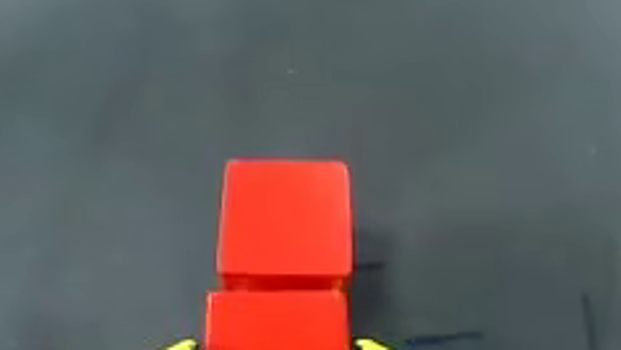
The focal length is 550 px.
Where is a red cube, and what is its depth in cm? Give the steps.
Position in the image: (288, 212)
Edges: (220, 224), (350, 224)
Size in the image = 350 - 220 = 130 px
True size: about 3.0 cm
Distance from the camera = focal length * true size / size in the image = 550 * 3.0 / 130 = 12.7 cm
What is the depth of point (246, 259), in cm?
11.9
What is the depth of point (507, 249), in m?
0.25
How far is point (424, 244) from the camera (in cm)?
25.2
